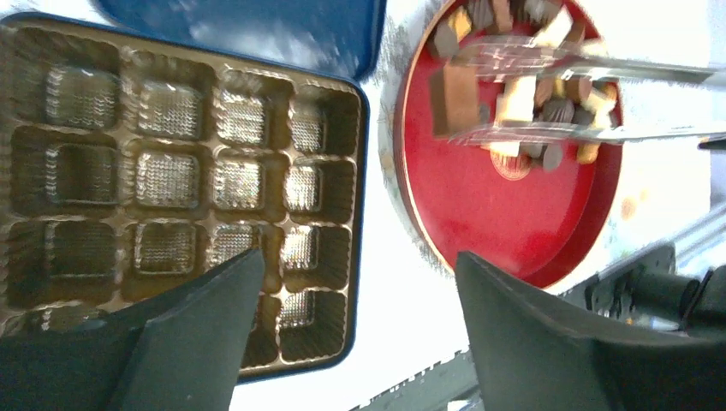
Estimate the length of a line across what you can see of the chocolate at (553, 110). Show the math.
True span ≈ 3.2 cm
Edge pixels: (542, 110), (574, 110)
Span in pixels = 574 − 542 = 32 px
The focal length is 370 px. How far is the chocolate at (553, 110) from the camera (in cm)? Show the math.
Depth = focal length × true span / span in pixels = 370 × 3.2 / 32 = 37.0 cm
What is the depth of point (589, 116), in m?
0.384
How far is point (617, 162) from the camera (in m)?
0.416
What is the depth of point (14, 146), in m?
0.165
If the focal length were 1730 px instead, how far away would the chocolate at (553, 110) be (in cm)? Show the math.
Depth = focal length × true span / span in pixels = 1730 × 3.2 / 32 = 173.0 cm
